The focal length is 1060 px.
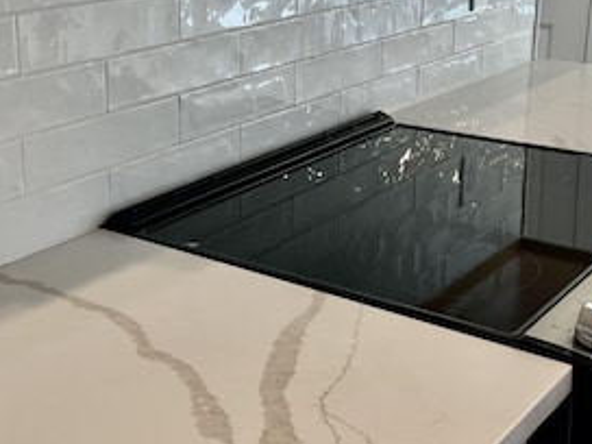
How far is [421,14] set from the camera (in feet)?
6.76

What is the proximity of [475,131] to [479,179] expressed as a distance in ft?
0.86

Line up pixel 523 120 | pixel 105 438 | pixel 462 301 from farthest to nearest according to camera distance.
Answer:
pixel 523 120
pixel 462 301
pixel 105 438

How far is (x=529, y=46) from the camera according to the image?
2570 millimetres

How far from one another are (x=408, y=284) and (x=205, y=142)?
417 mm

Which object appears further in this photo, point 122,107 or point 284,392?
point 122,107

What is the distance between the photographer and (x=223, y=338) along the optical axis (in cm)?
112

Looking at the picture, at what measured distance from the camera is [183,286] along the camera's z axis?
124 cm

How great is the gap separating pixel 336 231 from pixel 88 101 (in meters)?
0.37

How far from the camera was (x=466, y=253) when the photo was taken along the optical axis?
139 cm

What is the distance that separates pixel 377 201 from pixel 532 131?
0.50 meters

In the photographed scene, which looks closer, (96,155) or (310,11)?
(96,155)

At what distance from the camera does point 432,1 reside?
6.86 ft

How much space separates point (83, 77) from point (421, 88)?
0.96 metres

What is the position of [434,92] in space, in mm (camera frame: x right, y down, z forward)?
(277, -263, 2163)

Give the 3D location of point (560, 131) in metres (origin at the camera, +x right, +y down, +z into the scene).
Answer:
(0.47, -0.16, 1.94)

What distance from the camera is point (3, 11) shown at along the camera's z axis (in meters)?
1.18

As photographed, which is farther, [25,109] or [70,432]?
[25,109]

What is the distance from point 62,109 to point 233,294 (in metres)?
0.32

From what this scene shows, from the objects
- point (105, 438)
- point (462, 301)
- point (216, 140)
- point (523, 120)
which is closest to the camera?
point (105, 438)

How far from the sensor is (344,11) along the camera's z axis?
1.81 metres

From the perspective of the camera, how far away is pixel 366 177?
5.47 feet

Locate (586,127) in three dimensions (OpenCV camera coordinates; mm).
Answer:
(524, -174, 1973)
